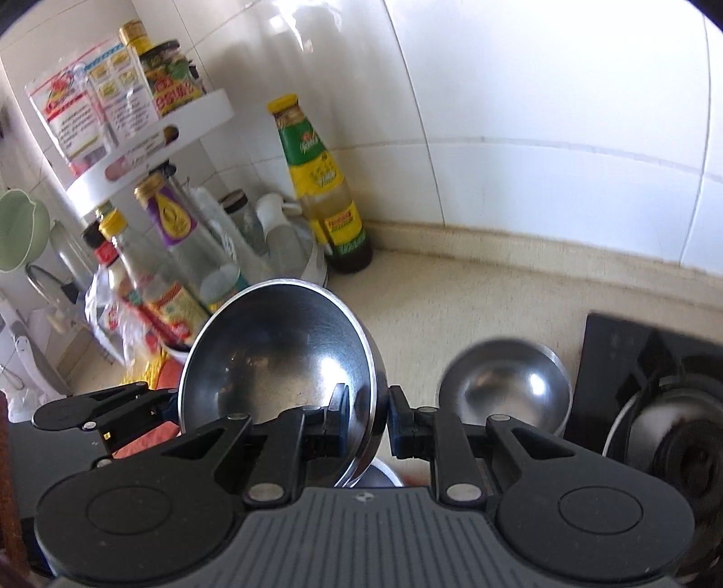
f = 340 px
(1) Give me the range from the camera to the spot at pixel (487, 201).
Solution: The spot at pixel (487, 201) appears at a camera distance of 363 millimetres.
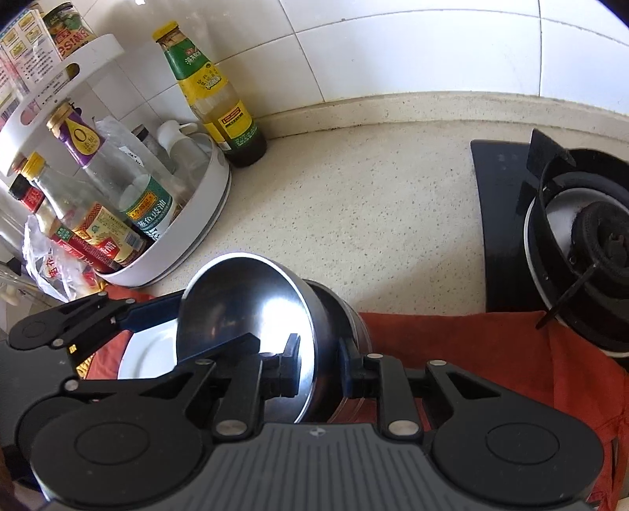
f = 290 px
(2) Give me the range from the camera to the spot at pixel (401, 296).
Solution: The spot at pixel (401, 296) appears at a camera distance of 248 millimetres.
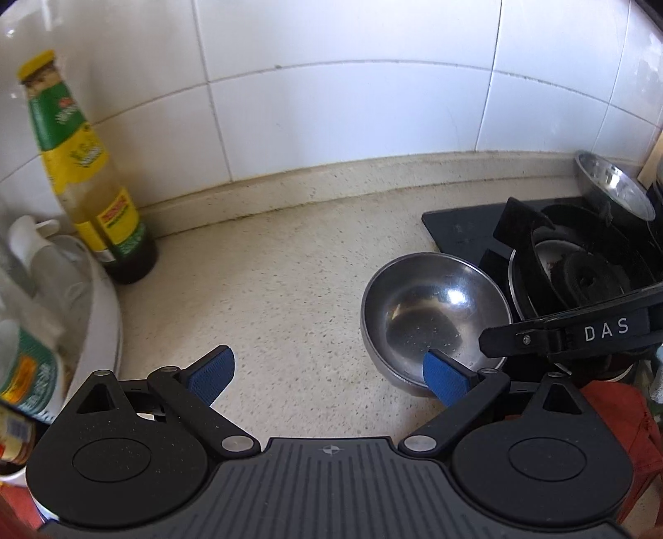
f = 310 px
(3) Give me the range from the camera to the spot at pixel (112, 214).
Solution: The spot at pixel (112, 214) appears at a camera distance of 234 millimetres.
